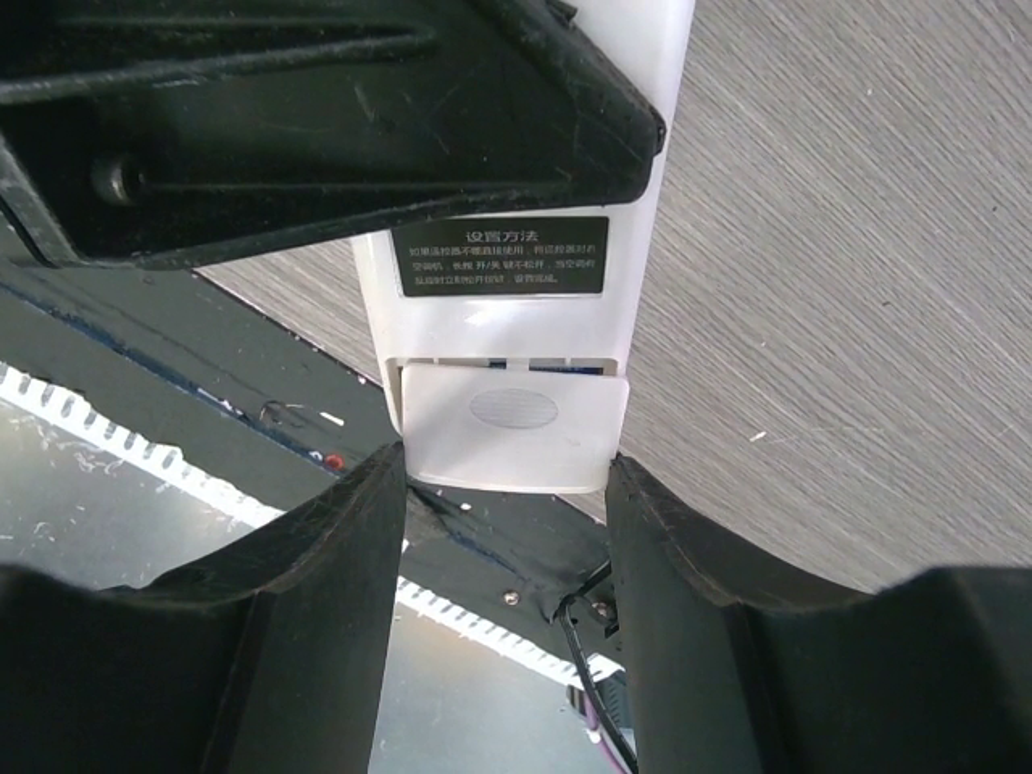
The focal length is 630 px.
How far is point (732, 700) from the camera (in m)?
0.060
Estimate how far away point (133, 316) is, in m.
0.297
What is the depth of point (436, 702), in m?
0.448
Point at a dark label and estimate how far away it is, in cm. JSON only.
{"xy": [468, 257], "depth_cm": 11.2}
